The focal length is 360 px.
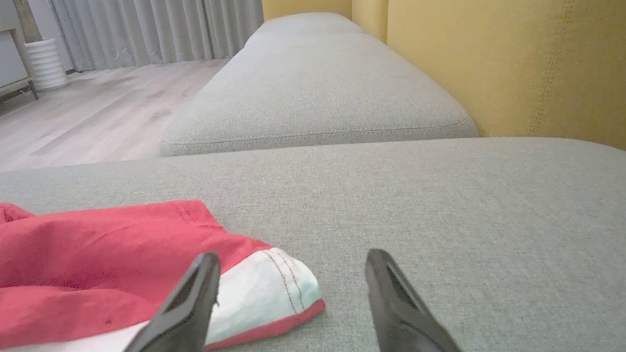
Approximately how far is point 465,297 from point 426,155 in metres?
0.211

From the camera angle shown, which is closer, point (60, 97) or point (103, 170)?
point (103, 170)

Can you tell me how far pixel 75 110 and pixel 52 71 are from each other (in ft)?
3.298

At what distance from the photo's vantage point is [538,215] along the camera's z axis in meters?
0.271

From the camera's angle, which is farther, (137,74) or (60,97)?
(137,74)

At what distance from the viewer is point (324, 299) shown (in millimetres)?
199

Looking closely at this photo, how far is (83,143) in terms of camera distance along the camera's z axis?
1676mm

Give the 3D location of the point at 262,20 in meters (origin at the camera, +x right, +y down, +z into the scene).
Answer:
(-0.469, -1.399, 3.531)

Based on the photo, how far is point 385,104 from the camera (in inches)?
25.17

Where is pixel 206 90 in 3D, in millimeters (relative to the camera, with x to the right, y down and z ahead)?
(-236, -186, 824)

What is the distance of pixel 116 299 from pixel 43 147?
6.213 ft

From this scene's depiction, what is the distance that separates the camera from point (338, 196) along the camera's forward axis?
0.302 metres

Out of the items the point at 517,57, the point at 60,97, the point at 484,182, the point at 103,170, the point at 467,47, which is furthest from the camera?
the point at 60,97

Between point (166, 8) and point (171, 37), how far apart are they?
0.239 metres

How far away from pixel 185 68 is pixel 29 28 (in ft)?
4.029

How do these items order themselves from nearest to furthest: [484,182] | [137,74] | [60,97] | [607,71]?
[484,182], [607,71], [60,97], [137,74]

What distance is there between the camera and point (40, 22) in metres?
3.222

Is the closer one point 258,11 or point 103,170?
point 103,170

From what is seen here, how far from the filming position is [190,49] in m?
3.631

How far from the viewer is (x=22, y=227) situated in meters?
0.186

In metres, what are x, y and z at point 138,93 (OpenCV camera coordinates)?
(-1.226, -0.577, 2.568)

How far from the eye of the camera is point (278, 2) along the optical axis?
2.709 m

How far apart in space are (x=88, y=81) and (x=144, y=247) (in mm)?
3587
